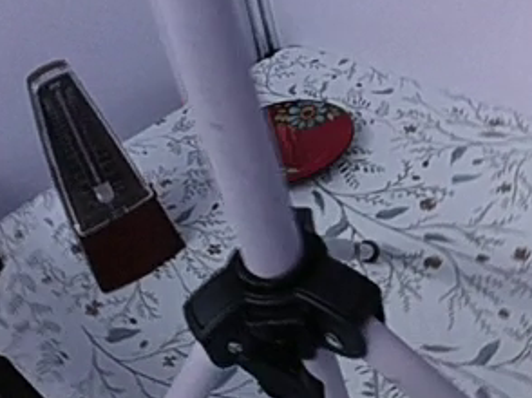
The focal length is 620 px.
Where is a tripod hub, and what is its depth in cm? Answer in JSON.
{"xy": [277, 317], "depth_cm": 17.6}
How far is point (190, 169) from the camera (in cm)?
67.3
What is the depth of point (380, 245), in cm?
53.3
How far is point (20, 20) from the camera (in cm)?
65.1
